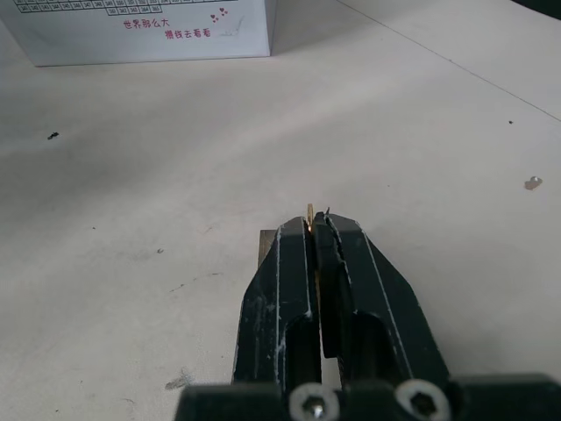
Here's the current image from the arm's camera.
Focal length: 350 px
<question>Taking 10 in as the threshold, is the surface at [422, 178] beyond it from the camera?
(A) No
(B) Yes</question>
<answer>(A) No</answer>
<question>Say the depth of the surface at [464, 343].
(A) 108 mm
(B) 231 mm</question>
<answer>(A) 108 mm</answer>
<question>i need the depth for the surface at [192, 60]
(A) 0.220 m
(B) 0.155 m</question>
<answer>(A) 0.220 m</answer>
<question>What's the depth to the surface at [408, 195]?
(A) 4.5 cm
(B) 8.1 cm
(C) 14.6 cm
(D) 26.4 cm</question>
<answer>(C) 14.6 cm</answer>
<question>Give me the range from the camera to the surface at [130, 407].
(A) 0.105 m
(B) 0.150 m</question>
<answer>(A) 0.105 m</answer>
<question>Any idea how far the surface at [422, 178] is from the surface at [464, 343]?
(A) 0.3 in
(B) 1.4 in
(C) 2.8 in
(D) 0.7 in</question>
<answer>(C) 2.8 in</answer>
